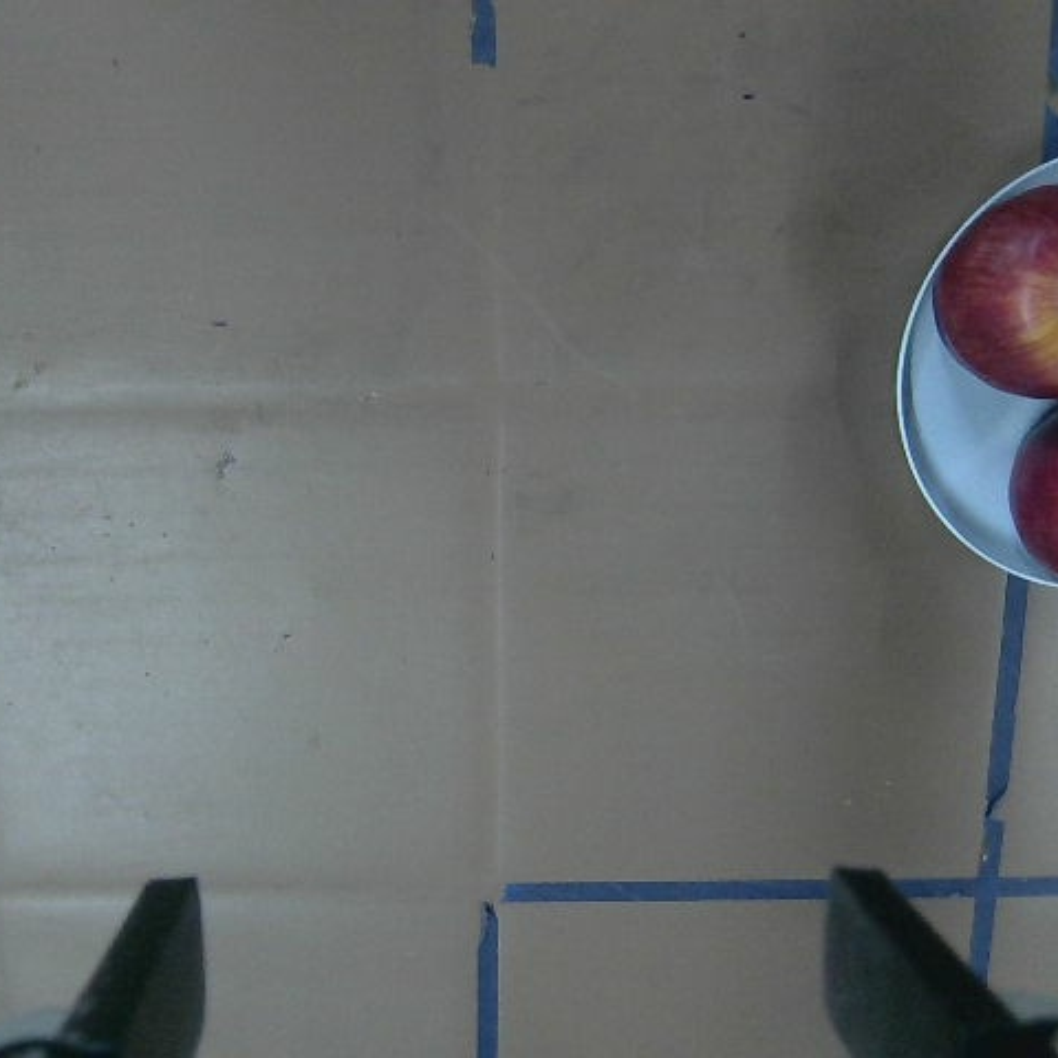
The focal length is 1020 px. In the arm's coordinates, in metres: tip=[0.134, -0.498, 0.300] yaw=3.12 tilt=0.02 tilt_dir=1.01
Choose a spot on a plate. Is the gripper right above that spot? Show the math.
Plate: pixel (964, 428)
Spot straight below the gripper: (471, 579)
Error right in the image ≈ 0.212 m
Error up in the image ≈ 0.063 m
Image right, in the arm's axes = (cos(yaw), sin(yaw)) = (cos(3.12), sin(3.12)) = (-1.000, 0.022)
Image up, in the arm's axes = (-sin(yaw), cos(yaw)) = (-0.022, -1.000)
Move = error right * image right + error up * image up = 0.212 * (-1.000, 0.022) + 0.063 * (-0.022, -1.000) = (-0.213, -0.058) m
Target = tip + move = (0.134, -0.498) + (-0.213, -0.058) = (-0.079, -0.556) m
Length of the move = sqrt((-0.213)^2 + (-0.058)^2) = 0.221 m
Lined up (within 0.02 m)? 0.221 >= 0.02, so no
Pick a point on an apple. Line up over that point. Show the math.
Apple: pixel (1032, 298)
Spot straight below the gripper: (471, 579)
Error right in the image ≈ 0.203 m
Error up in the image ≈ 0.110 m
Image right, in the arm's axes = (cos(yaw), sin(yaw)) = (cos(3.12), sin(3.12)) = (-1.000, 0.022)
Image up, in the arm's axes = (-sin(yaw), cos(yaw)) = (-0.022, -1.000)
Move = error right * image right + error up * image up = 0.203 * (-1.000, 0.022) + 0.110 * (-0.022, -1.000) = (-0.205, -0.106) m
Target = tip + move = (0.134, -0.498) + (-0.205, -0.106) = (-0.071, -0.604) m
Length of the move = sqrt((-0.205)^2 + (-0.106)^2) = 0.231 m
Already lined up (within 0.02 m)? 0.231 >= 0.02, so no
